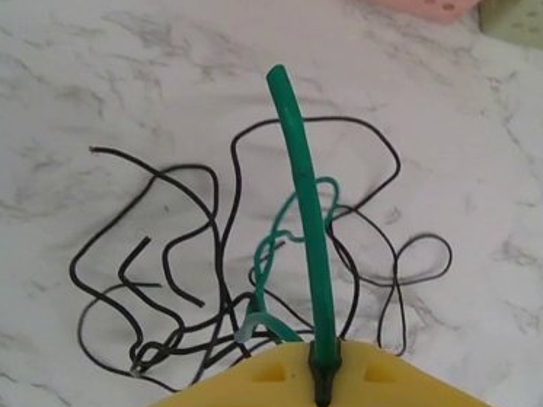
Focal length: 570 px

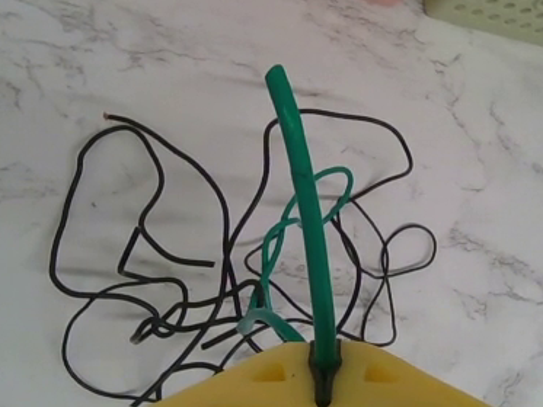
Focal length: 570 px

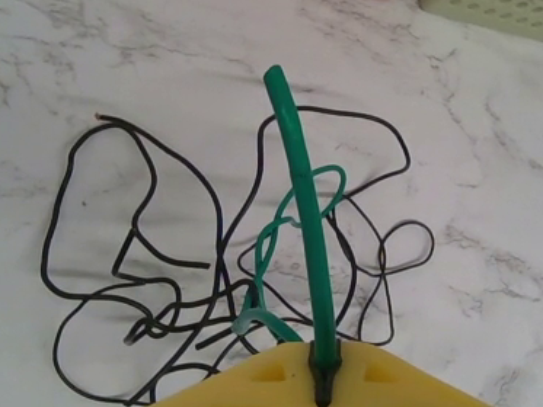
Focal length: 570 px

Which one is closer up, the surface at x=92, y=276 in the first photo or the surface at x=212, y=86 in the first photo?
the surface at x=92, y=276 in the first photo
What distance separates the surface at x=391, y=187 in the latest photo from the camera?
about 350 millimeters
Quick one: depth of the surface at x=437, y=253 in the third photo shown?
about 351 millimeters
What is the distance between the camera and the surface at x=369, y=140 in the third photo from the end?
about 354 millimeters
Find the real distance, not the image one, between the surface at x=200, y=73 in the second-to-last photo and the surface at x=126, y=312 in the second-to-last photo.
about 138 millimeters
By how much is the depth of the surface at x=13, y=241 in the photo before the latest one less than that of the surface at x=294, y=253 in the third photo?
43 millimeters
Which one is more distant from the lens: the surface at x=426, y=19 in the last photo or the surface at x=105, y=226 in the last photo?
the surface at x=426, y=19 in the last photo
